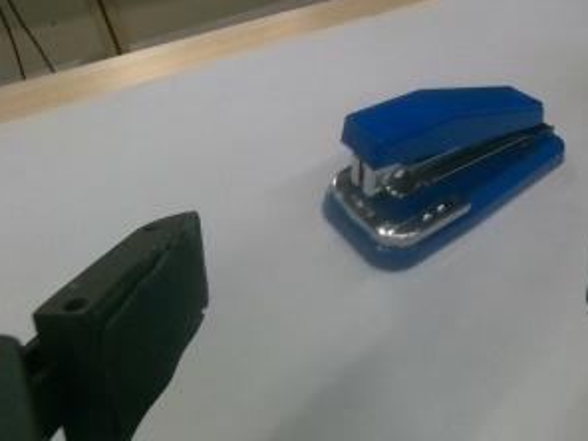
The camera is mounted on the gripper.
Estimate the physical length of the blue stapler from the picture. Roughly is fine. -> about 12 cm
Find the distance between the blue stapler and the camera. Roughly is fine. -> about 19 cm
